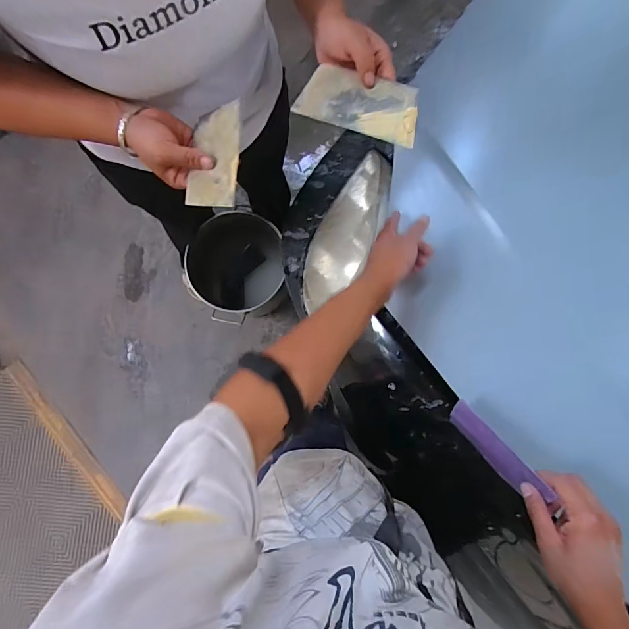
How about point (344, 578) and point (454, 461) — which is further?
point (454, 461)

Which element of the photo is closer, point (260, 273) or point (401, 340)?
point (401, 340)

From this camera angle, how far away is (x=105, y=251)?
1452 millimetres

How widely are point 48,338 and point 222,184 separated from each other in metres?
1.371

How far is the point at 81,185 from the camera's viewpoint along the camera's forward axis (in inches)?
56.46

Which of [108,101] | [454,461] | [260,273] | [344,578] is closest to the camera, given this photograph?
[344,578]

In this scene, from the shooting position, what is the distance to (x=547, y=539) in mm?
401

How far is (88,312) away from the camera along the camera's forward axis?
1.450 meters

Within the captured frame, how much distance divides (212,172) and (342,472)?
0.410m

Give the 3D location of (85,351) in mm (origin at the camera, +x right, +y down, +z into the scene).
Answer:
(-844, 137, 1434)

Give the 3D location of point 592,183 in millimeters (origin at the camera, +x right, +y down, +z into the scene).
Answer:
(502, -236, 701)

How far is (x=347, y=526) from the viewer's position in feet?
1.432

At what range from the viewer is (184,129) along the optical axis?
460mm

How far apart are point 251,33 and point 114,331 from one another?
1251 millimetres

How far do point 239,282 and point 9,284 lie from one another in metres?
0.895

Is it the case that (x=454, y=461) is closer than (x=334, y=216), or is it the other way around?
(x=454, y=461)

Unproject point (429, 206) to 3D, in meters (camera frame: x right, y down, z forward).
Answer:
(0.174, -0.164, 0.588)

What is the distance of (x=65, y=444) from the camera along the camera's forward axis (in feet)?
4.522

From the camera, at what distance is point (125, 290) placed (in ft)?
4.774

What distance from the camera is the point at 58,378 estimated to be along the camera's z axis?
1413 millimetres

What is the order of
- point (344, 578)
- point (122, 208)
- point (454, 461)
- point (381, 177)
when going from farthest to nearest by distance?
point (122, 208)
point (381, 177)
point (454, 461)
point (344, 578)

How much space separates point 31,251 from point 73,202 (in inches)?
9.31

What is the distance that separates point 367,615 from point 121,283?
1429 mm
